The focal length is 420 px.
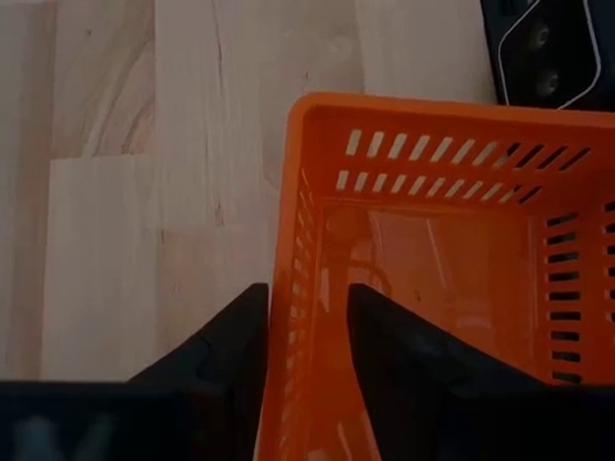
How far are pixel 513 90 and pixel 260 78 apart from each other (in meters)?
0.103

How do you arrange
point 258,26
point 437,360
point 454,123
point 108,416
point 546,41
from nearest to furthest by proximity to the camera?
point 108,416
point 437,360
point 454,123
point 546,41
point 258,26

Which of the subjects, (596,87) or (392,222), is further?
(392,222)

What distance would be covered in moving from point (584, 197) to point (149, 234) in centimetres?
16.3

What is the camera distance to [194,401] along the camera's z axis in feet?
0.129

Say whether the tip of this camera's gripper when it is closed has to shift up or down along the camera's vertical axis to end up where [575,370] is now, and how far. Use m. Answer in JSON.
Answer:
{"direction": "down", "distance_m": 0.030}

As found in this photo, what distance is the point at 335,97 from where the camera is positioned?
0.374ft

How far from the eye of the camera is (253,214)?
0.563 feet

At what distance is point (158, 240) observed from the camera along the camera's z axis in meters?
0.167

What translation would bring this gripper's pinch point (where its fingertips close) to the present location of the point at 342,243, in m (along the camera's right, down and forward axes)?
(0.012, -0.015, 0.058)

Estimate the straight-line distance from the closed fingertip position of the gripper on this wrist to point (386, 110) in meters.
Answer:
0.057

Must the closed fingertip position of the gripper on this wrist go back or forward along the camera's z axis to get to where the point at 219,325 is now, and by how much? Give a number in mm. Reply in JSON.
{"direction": "back", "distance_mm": 33}

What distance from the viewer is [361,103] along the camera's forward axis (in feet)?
0.375

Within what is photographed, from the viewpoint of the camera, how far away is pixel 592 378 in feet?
0.487

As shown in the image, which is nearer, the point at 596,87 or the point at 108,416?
the point at 108,416

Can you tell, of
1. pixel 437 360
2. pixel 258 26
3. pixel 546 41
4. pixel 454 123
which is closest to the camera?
pixel 437 360

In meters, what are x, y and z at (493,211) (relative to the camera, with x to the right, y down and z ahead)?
(0.075, -0.007, 0.173)

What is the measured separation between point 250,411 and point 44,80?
18.0 cm

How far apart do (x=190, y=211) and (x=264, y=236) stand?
3.3cm

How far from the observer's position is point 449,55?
0.192 metres

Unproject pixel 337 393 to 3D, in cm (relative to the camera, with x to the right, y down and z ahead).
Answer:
(1.1, 6.2, 15.8)

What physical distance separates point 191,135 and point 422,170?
9.7 cm

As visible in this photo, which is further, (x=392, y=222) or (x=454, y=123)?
(x=392, y=222)

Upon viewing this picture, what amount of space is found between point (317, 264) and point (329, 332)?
2.7 centimetres

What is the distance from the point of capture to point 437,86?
0.188 m

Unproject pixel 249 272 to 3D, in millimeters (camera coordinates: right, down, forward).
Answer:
(-24, 17, 167)

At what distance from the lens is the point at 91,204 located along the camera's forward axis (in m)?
0.168
